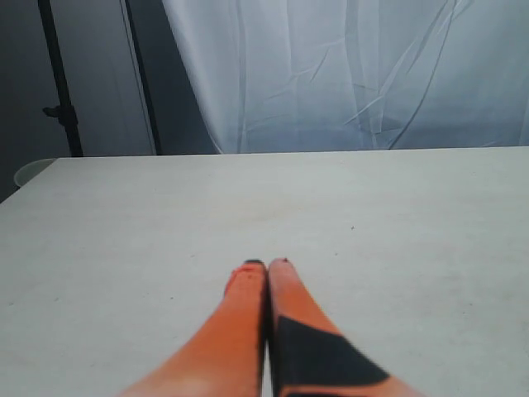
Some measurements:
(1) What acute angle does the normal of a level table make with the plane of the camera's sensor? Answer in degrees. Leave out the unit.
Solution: 29
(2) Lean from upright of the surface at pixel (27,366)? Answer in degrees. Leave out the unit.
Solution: 90
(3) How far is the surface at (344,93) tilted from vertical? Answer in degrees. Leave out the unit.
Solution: 1
